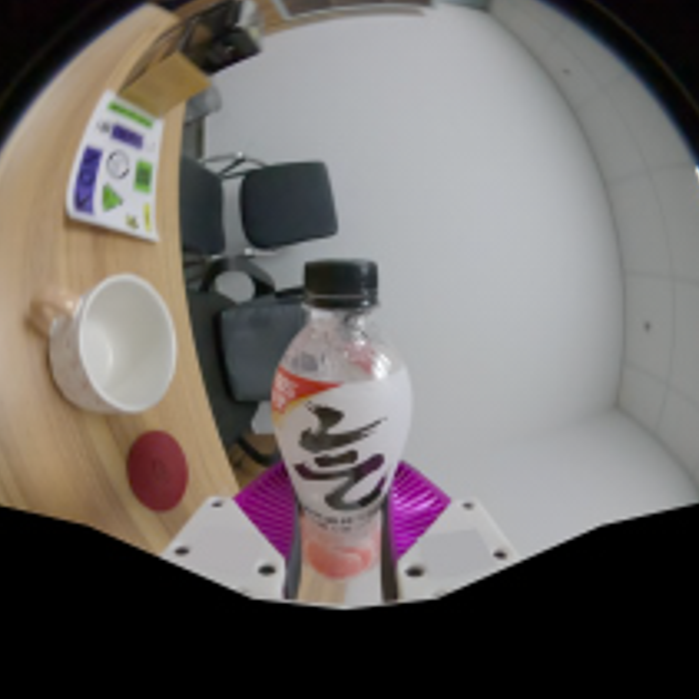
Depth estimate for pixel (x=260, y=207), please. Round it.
1.05 meters.
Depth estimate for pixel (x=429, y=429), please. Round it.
1.52 meters.
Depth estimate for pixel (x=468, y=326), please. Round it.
1.38 meters.
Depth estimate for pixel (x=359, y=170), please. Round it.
1.27 meters.
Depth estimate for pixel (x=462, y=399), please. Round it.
1.47 meters.
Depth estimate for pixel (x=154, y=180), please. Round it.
0.24 meters.
